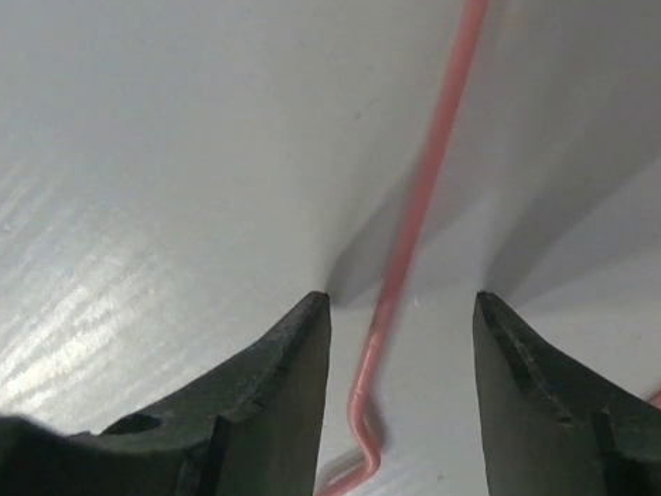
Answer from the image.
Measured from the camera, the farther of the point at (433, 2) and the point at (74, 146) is the point at (74, 146).
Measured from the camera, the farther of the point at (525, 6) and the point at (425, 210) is the point at (425, 210).
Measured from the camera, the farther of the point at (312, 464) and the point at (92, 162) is the point at (92, 162).
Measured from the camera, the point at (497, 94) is 4.9 in away.
